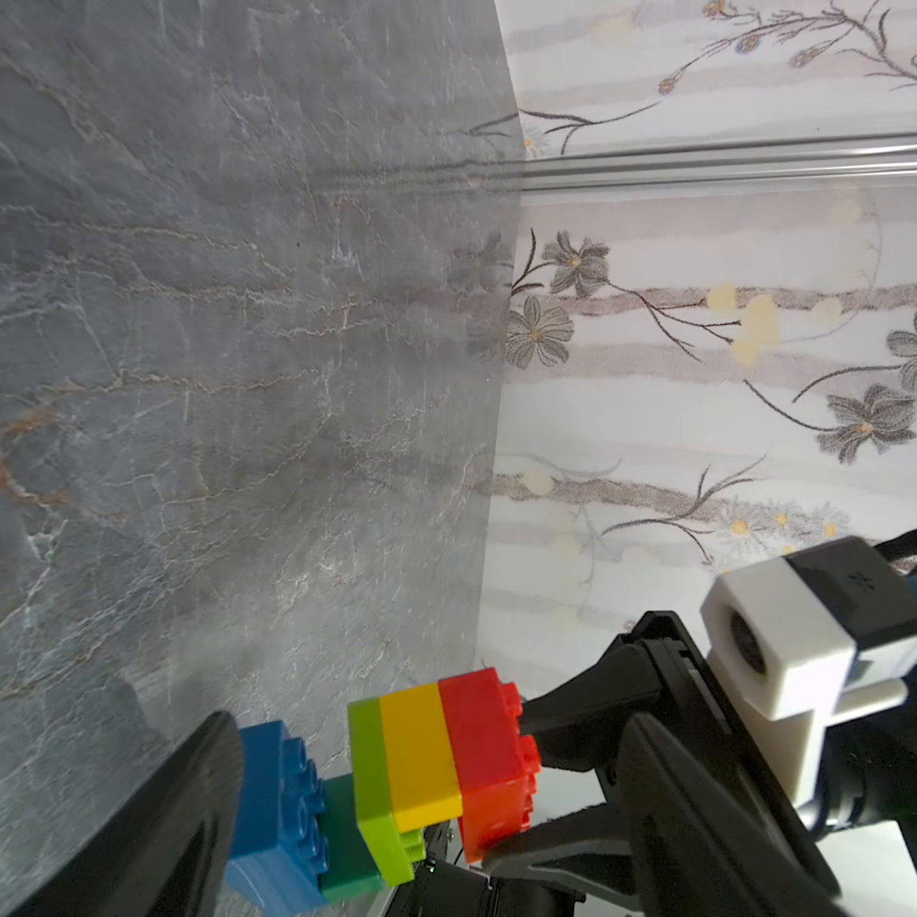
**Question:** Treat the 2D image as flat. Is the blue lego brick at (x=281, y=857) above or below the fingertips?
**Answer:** In the 2D image, the blue lego brick at (x=281, y=857) is below the fingertips.

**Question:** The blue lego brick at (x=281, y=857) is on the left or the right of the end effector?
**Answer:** Pretty sure it's left.

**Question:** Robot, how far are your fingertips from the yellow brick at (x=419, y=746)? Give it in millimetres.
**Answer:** It's 64 millimetres.

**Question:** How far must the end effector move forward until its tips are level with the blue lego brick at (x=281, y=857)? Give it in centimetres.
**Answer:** Roughly 1.6 centimetres.

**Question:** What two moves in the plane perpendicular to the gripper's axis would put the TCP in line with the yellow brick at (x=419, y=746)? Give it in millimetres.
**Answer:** To line the gripper up with the yellow brick at (x=419, y=746) in its own frame, it should move 1 millimetre left and 53 millimetres down.

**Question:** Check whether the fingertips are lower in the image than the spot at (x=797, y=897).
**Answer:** No.

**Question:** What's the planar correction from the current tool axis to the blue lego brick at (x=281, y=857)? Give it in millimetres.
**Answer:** The gripper should go 39 millimetres left and 67 millimetres down.

